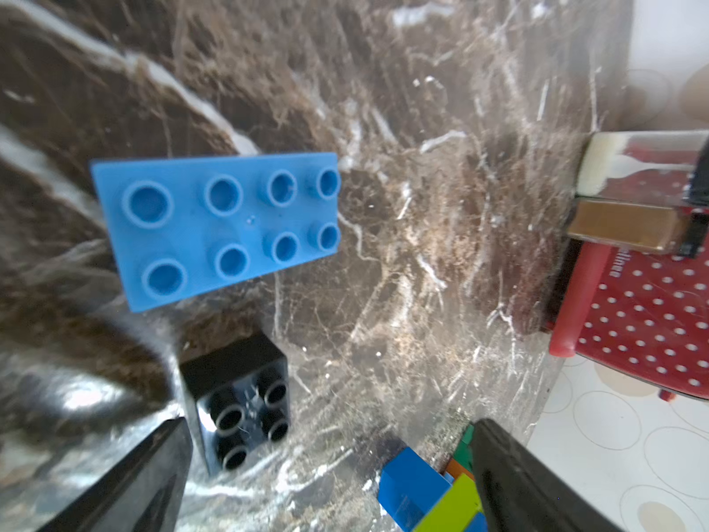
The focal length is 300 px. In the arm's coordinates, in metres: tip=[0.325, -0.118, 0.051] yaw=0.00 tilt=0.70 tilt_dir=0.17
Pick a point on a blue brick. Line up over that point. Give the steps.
Blue brick: at (212, 222)
Where the gripper would land: (293, 397)
Error right in the picture ≈ -0.021 m
Error up in the picture ≈ 0.064 m
Picture right, in the arm's axes = (cos(yaw), sin(yaw)) = (cos(0.00), sin(0.00)) = (1.000, 0.000)
Picture up, in the arm's axes = (-sin(yaw), cos(yaw)) = (0.000, 1.000)
Move = error right × picture right + error up × picture up = -0.021 × (1.000, 0.000) + 0.064 × (0.000, 1.000) = (-0.021, 0.064) m
Goal = tip + move = (0.325, -0.118) + (-0.021, 0.064) = (0.304, -0.054) m
Distance to move = √((-0.021)² + 0.064²) = 0.067 m
Already lined up (within 0.02 m)? 0.067 ≥ 0.02, so no
